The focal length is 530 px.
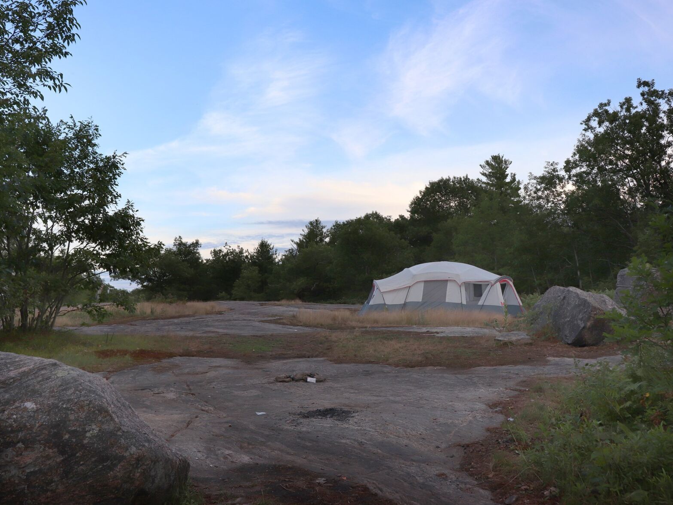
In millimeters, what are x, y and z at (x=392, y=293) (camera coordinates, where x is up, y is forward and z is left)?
(-2066, 26730, -2805)

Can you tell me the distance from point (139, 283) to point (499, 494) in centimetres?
4811

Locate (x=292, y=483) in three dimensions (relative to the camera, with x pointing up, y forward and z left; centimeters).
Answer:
(-184, 425, 35)

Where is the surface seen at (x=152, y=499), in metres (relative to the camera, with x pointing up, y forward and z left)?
(-1.61, 3.46, 1.20)

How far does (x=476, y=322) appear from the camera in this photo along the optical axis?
68.4 ft

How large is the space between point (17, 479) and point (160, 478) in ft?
2.71

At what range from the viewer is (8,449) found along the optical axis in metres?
3.19

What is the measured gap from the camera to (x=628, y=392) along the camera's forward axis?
512cm

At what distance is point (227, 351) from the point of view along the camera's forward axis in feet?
45.2

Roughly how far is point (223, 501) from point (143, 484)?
2.22 feet

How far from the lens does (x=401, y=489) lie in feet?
14.0

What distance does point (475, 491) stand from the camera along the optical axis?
4378mm

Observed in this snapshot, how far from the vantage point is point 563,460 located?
4.27m

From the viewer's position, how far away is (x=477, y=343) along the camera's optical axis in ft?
46.3

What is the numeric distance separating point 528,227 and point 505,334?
94.4 feet

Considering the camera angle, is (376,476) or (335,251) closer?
(376,476)

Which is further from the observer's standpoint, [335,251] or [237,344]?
[335,251]

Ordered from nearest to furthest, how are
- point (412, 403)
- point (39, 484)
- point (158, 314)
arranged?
point (39, 484) → point (412, 403) → point (158, 314)

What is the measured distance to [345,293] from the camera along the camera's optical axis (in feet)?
180

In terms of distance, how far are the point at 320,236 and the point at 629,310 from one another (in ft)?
214

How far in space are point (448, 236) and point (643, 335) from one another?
55.6m

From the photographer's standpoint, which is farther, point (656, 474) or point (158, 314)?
point (158, 314)

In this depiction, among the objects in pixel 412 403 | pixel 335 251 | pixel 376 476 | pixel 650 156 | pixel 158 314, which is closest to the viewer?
pixel 376 476
